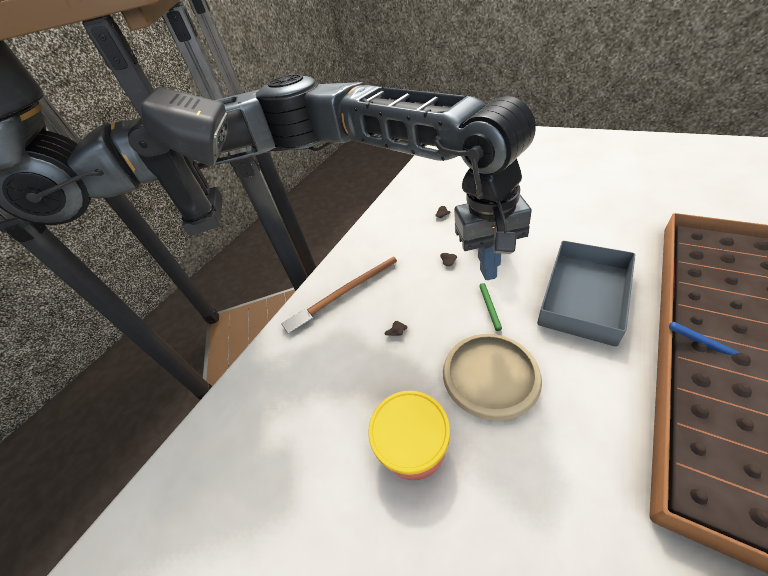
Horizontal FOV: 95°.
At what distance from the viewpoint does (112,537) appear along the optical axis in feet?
1.710

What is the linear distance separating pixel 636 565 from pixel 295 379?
53.9 cm

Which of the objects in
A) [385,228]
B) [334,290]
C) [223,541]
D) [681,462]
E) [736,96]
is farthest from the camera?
[736,96]

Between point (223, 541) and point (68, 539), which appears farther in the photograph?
point (68, 539)

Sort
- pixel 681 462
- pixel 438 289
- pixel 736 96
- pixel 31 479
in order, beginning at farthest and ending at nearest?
pixel 736 96
pixel 31 479
pixel 438 289
pixel 681 462

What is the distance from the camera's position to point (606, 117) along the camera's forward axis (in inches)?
90.12

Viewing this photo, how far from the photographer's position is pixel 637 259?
2.371 feet

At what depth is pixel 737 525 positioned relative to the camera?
1.314 feet

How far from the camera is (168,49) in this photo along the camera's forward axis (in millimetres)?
1752

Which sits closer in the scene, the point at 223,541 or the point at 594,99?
the point at 223,541

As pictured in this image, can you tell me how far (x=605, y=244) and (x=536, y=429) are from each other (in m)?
0.459

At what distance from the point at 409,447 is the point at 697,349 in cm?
46.7

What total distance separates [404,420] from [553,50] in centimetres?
255.4

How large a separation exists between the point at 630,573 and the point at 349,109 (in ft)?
2.243

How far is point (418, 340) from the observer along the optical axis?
0.673 m

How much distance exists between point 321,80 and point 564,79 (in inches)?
67.06

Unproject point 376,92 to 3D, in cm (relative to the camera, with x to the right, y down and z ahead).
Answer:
(-1.1, -28.8, 52.4)

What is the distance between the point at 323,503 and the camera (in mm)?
507

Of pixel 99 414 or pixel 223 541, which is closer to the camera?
pixel 223 541

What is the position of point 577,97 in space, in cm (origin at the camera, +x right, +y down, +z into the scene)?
(124.6, -122.7, 228.8)

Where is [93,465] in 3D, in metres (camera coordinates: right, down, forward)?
(-1.158, 0.707, 1.416)

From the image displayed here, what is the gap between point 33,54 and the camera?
1.357 m

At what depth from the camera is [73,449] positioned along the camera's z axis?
147.9 centimetres
